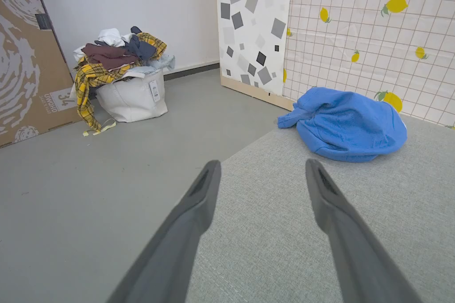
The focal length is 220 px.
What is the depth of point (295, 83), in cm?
120.4
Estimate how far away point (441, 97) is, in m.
0.801
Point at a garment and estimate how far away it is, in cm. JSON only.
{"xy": [348, 126], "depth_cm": 32.6}
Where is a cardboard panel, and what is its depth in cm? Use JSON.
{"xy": [11, 75], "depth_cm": 91.3}
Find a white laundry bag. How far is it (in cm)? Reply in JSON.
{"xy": [131, 94], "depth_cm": 112.3}
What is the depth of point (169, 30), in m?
1.589
